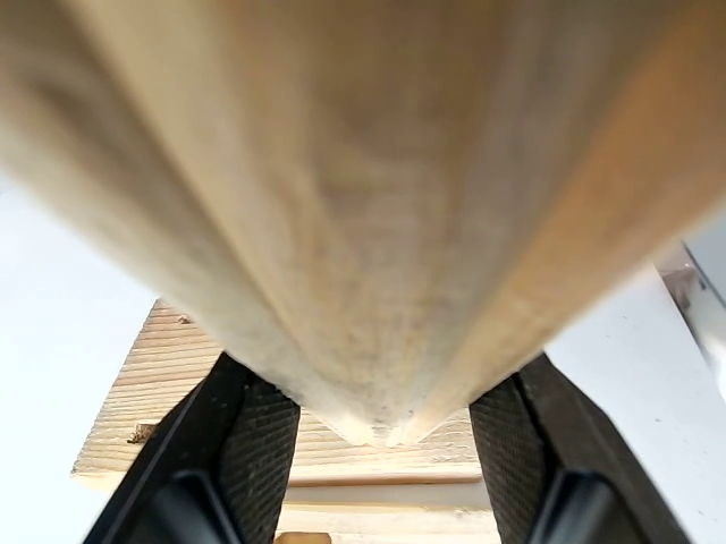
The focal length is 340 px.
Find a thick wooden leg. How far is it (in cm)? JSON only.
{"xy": [363, 203], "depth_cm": 3.9}
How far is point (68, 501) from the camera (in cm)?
21.2
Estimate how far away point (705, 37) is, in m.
0.030
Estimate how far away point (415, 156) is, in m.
0.036
